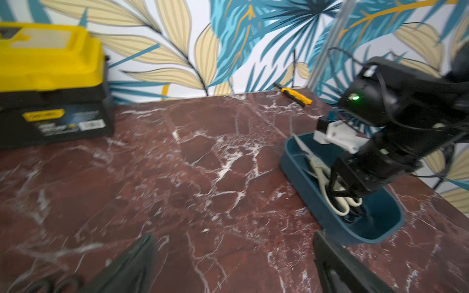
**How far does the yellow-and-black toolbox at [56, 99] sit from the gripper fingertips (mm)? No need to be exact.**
~409 mm

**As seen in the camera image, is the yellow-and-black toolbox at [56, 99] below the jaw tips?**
no

